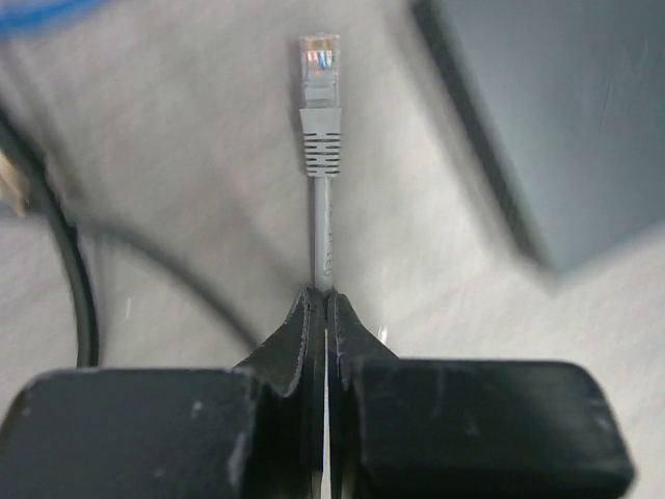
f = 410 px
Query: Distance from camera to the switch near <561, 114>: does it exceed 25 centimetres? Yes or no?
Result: no
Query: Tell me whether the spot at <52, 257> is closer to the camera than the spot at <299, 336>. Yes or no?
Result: no
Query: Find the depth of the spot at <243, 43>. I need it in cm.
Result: 12.9 centimetres
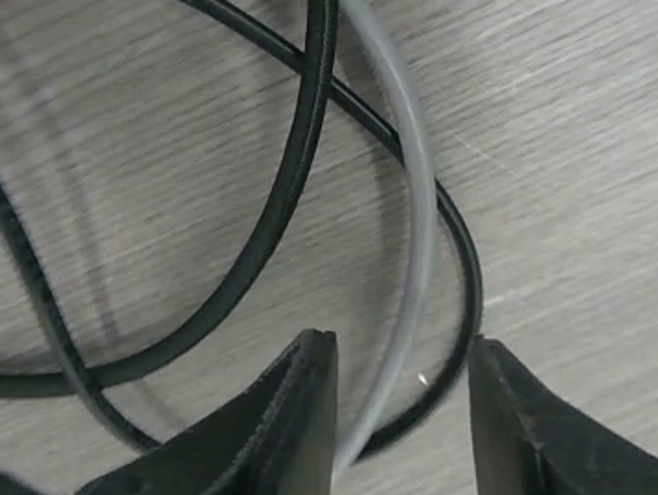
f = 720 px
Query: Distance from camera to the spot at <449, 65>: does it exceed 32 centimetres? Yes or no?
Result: no
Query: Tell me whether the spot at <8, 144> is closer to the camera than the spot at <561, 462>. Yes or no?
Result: no
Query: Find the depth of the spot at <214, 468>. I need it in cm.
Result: 7.9 centimetres
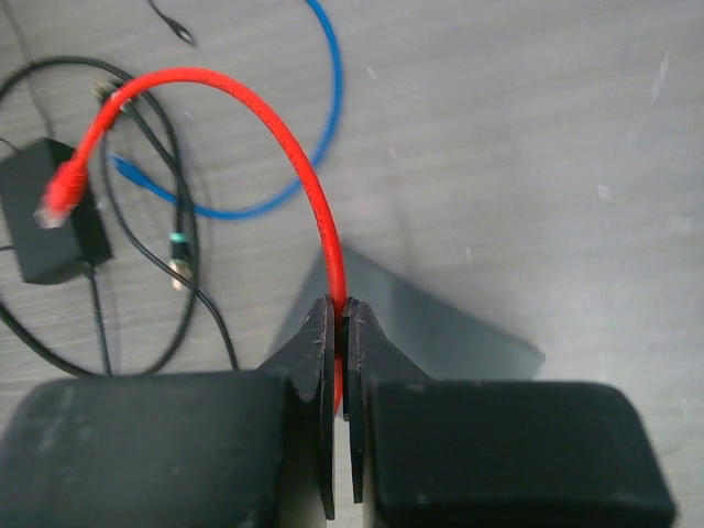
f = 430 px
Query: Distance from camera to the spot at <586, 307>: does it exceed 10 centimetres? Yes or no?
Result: yes
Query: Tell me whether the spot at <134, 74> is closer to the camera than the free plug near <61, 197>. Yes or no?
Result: no
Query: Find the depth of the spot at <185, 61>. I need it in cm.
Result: 35.6 centimetres
